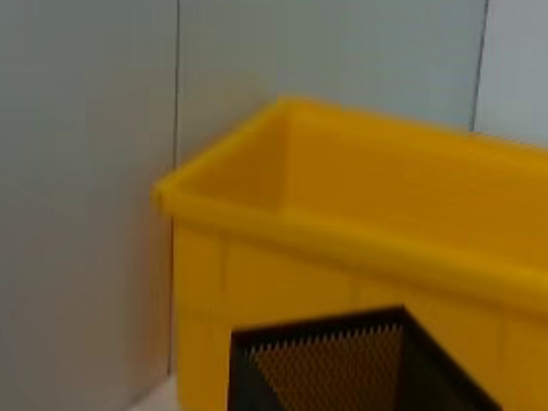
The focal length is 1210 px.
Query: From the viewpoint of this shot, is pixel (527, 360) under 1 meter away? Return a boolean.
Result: True
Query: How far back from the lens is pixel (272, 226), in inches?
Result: 20.2 inches
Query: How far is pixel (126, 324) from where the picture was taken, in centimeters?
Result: 57.1 centimeters
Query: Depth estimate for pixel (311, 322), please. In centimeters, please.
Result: 46.0 centimeters
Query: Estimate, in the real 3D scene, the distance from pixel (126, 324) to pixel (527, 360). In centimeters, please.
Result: 18.6 centimeters
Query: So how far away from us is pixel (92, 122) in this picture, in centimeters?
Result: 50.4 centimeters
